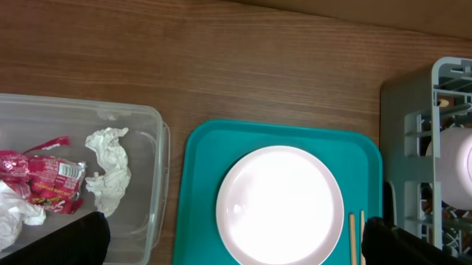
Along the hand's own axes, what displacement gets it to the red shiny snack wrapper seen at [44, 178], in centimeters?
26.3 centimeters left, 14.4 centimeters down, 22.7 centimeters forward
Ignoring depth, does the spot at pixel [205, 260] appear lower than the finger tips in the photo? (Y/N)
Y
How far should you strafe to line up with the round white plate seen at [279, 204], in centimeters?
6.4 centimeters right
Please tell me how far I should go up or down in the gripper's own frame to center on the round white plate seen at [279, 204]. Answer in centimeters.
20.1 centimeters down
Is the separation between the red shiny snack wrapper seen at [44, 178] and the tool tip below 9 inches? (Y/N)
N
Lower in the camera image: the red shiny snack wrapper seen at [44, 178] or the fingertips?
the fingertips
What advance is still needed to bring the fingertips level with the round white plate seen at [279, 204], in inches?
~9.5 inches
